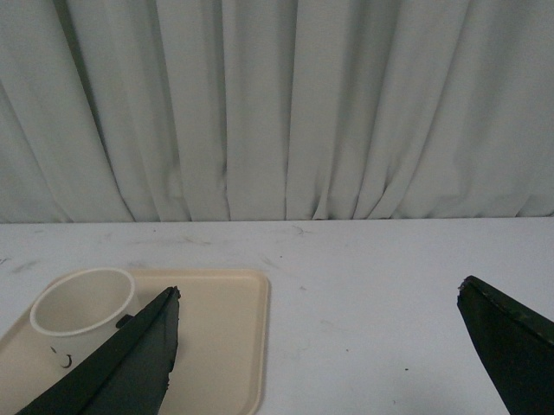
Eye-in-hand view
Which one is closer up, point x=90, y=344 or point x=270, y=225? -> Point x=90, y=344 is in front.
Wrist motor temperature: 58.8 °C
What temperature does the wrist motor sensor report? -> The wrist motor is at 58.8 °C.
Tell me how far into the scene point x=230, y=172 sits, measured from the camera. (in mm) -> Point x=230, y=172 sits about 551mm away.
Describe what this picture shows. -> A white cup with a small dark design sits on a beige tray on a white table, with pale curtains behind and two dark gripper fingers in the foreground.
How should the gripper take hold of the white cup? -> Gently, by its sides or handle.
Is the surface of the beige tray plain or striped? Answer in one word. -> Plain
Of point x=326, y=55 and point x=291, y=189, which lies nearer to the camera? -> Pretty sure it's point x=326, y=55.
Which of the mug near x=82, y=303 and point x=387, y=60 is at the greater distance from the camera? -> Point x=387, y=60 is farther.
